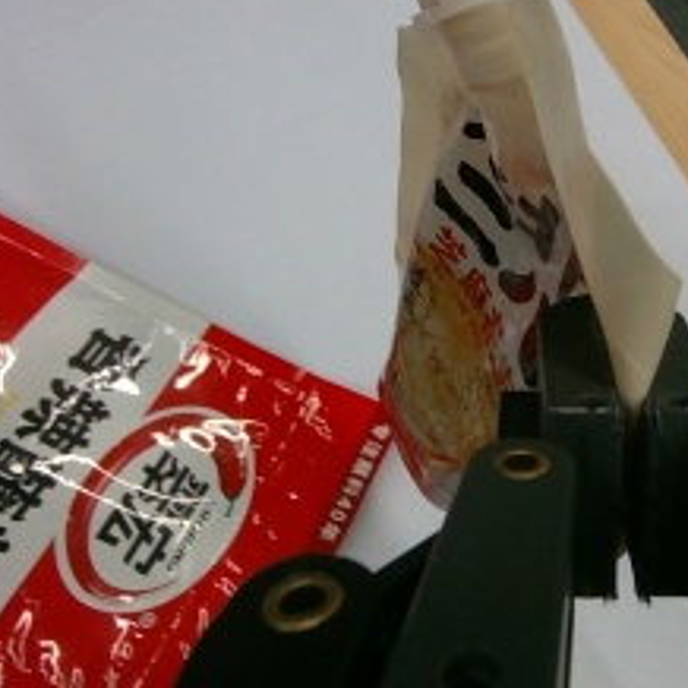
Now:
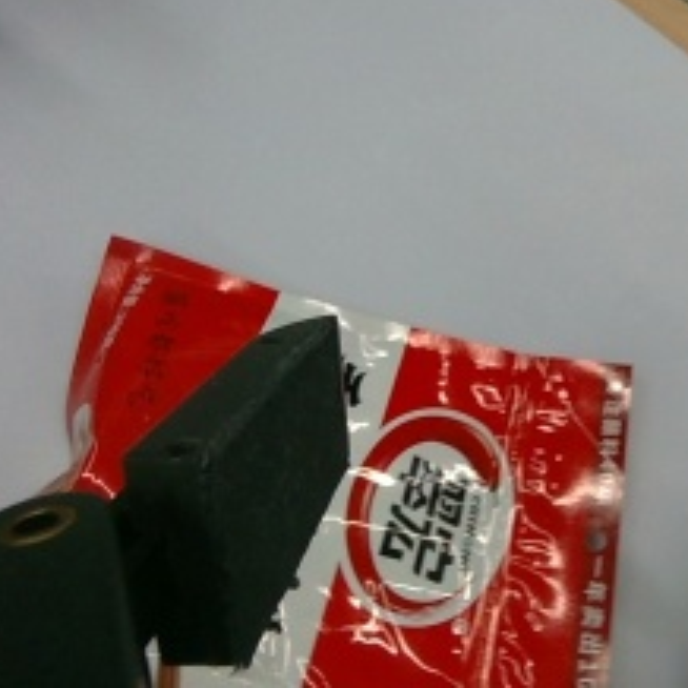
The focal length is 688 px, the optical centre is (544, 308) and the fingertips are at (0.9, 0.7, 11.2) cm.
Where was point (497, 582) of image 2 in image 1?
[198, 586]
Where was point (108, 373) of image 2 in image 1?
out of view
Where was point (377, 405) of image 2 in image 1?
[148, 394]
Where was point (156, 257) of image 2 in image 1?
out of view
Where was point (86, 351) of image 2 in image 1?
out of view
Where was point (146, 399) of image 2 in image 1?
out of view
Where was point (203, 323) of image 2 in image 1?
out of view
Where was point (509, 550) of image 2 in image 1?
[221, 561]
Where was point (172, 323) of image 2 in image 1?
out of view
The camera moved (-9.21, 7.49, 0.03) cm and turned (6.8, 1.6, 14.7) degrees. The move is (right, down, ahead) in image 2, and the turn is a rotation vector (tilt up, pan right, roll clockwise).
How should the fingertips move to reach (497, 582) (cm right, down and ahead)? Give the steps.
Same point in image 1: (198, 586)
Lens distortion: small
Without the rotation = (198, 586) rotated by (-6.8, -1.6, -14.7) degrees = (250, 780)
Parallax in x = 250 − 497 = -247 px
Pixels from centre = 250 − 544 = -294 px
Depth = (focal length × move right − pixels from centre × move ahead) ÷ parallax = (688 × (-9.21) − (-294) × 0.03) ÷ (-247) = (-6336.48 − (-8.82)) ÷ (-247) = -6327.66 ÷ (-247) = 25.6 cm
Right of the camera = (x − centre x) × depth ÷ focal length = (497 − 544) × 25.6 ÷ 688 = -1.7 cm
Down from the camera = (y − centre y) × depth ÷ focal length = (582 − 308) × 25.6 ÷ 688 = 10.2 cm
From the fingertips = (right, down, depth) − fingertips = (-1.7, 10.2, 25.6) − (0.9, 0.7, 11.2) = (-2.6, 9.5, 14.4) cm
Between the fingers? no
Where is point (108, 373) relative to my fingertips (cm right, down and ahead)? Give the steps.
Same point in image 1: out of view, so can't triangulate
Estimated depth ≈ 24.1 cm
Right of the camera = (x − centre x) × depth ÷ focal length = (108 − 544) × 24.1 ÷ 688 = -15.3 cm
Down from the camera = (y − centre y) × depth ÷ focal length = (373 − 308) × 24.1 ÷ 688 = 2.3 cm
From the fingertips = (right, down, depth) − fingertips = (-15.3, 2.3, 24.1) − (0.9, 0.7, 11.2) = (-16.2, 1.6, 12.9) cm
Between the fingers? no
